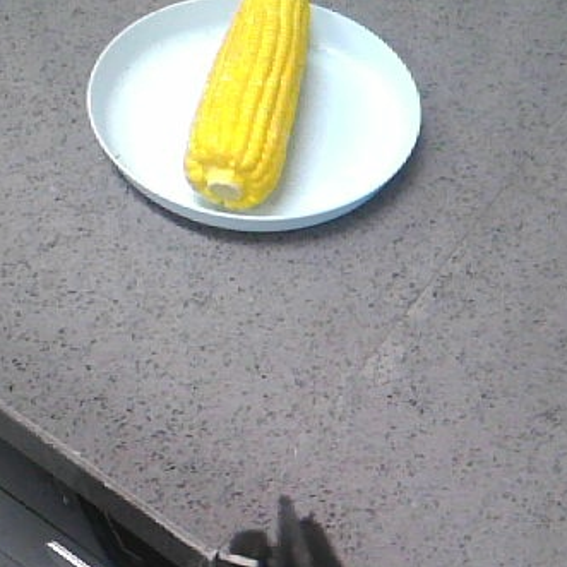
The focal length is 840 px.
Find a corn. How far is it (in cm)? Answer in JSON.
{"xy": [240, 134], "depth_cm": 41.6}
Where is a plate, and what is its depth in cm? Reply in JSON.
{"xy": [358, 117], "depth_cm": 49.0}
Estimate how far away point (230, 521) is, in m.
0.354
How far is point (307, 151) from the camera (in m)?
0.473
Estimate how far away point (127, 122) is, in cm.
47.2
